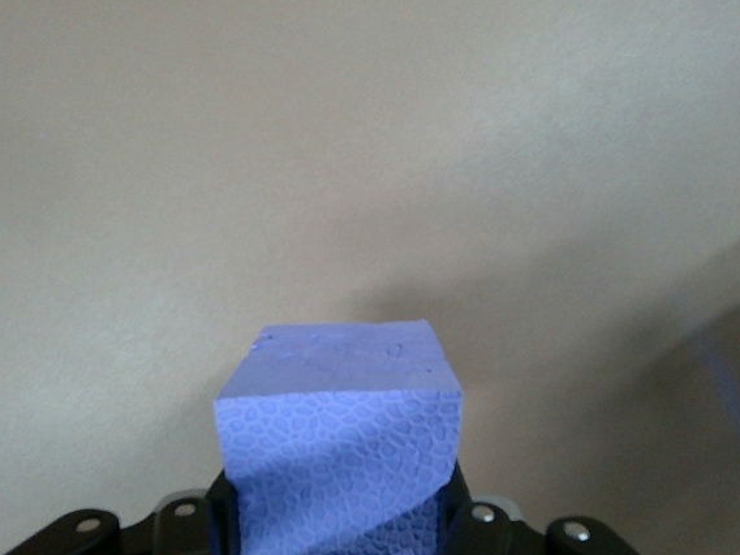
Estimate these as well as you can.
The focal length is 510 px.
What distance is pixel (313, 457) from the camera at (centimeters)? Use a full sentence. Seen from the camera, pixel (313, 457) lies at a depth of 12.0 centimeters.
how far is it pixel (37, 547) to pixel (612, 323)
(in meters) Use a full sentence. Pixel (37, 547) and pixel (612, 323) are 0.264 meters apart.
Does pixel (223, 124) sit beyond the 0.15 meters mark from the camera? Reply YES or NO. YES
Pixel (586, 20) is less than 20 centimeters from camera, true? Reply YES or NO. NO
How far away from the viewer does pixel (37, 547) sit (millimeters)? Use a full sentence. From the viewpoint of this photo, pixel (37, 547) is 99 millimeters away.
